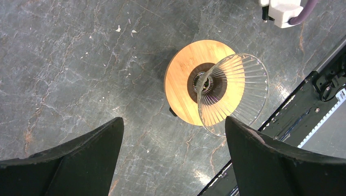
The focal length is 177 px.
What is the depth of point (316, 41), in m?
0.396
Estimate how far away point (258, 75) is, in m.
0.216
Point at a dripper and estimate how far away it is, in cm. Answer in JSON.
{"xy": [228, 94], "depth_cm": 25.9}
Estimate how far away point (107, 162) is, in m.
0.113
